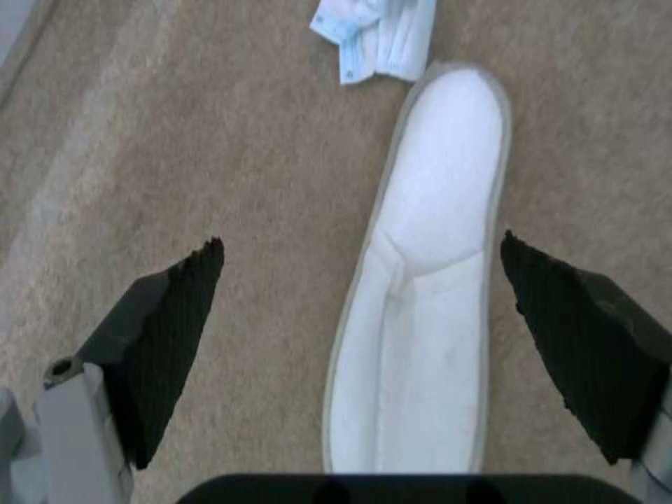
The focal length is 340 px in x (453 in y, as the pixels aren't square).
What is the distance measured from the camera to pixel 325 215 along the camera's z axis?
30.2 cm

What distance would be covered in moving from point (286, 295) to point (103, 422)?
0.23 meters

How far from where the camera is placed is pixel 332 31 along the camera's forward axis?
32.5 centimetres

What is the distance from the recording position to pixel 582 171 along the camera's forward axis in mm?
251

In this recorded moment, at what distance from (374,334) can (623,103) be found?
0.23m

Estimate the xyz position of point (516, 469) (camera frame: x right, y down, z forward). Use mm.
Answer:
(122, 110, 227)

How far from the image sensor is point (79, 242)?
383mm

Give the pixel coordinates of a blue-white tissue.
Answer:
(379, 34)

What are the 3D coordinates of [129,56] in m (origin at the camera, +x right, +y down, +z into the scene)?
(-0.255, -0.181, 0.419)

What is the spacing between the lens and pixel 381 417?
9.33 inches

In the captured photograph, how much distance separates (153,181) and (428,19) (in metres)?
0.30

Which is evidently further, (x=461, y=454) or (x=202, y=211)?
(x=202, y=211)

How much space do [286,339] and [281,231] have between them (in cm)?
7.4

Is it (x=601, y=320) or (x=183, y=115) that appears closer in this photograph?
(x=601, y=320)

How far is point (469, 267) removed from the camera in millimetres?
246

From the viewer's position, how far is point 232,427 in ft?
0.95

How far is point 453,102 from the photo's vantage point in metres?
0.26

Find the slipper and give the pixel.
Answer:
(419,280)

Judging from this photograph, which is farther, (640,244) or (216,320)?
(216,320)
